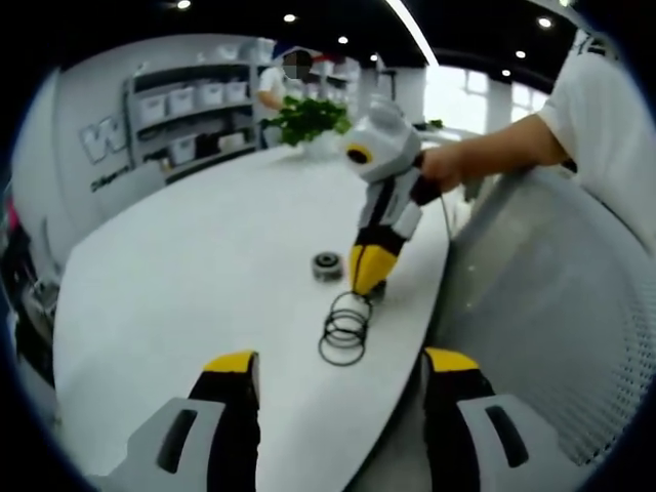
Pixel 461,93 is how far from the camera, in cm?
In camera coordinates, pixel 461,93 has a depth of 317.7 cm.
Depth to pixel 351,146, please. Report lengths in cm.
The camera is separated from pixel 351,146 by 19.7 cm.
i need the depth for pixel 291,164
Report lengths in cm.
The distance between the lens and pixel 291,164 is 83.7 cm.
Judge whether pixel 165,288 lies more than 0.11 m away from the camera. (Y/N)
Y
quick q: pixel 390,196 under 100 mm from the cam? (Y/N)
N
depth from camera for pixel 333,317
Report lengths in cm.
Pixel 333,317 has a depth from the camera of 22.9 cm.
